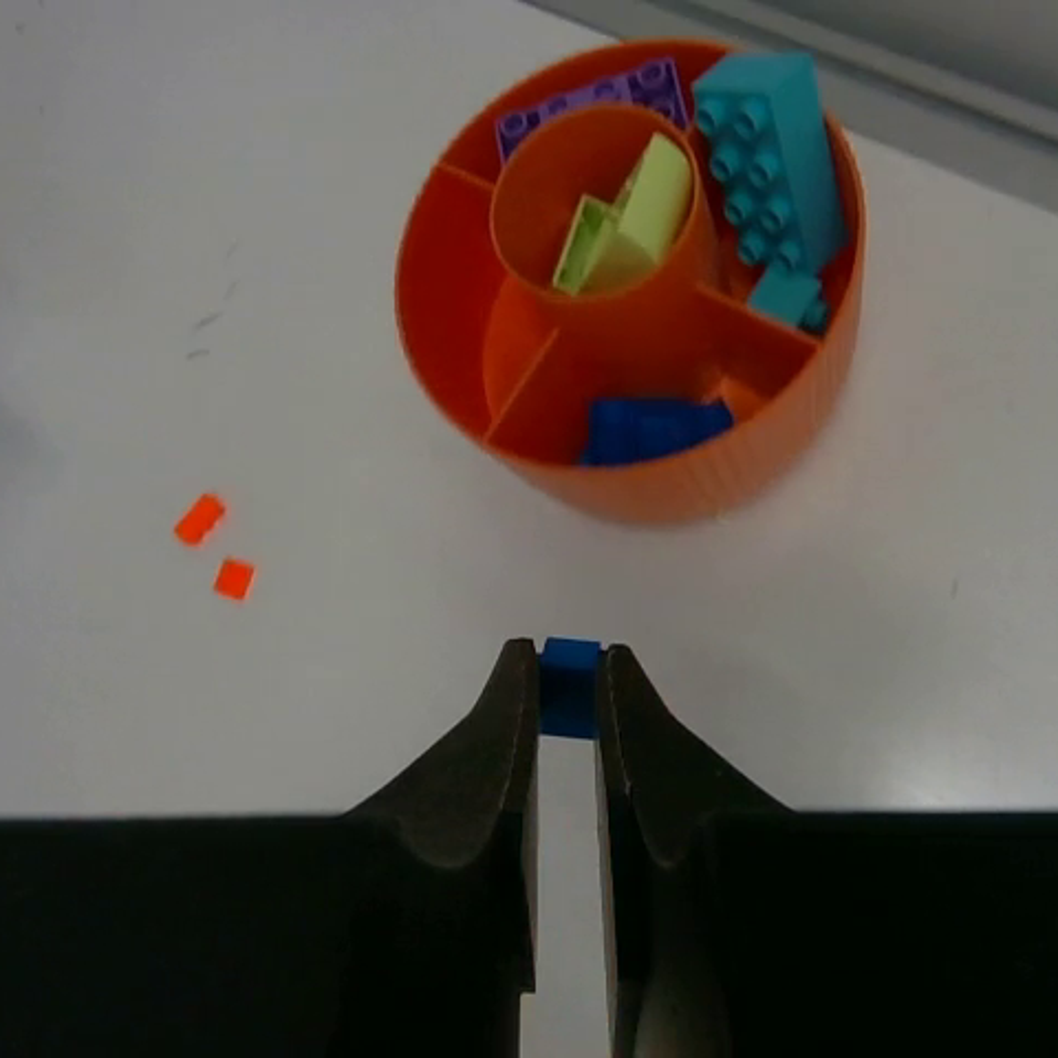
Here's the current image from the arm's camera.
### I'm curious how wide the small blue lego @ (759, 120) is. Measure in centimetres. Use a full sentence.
From the image, the width of the small blue lego @ (759, 120) is estimated at 3.5 centimetres.

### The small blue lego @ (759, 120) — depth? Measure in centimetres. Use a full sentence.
The small blue lego @ (759, 120) has a depth from the camera of 24.5 centimetres.

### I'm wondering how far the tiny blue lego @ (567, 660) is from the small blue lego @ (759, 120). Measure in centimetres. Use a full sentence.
The actual distance between the small blue lego @ (759, 120) and the tiny blue lego @ (567, 660) is close to 18.3 centimetres.

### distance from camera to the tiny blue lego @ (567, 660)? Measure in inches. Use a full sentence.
The distance from the camera to the tiny blue lego @ (567, 660) is 5.5 inches.

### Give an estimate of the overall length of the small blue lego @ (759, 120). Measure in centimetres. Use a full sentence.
The true length of the small blue lego @ (759, 120), not its pixel size, is 6.5 centimetres.

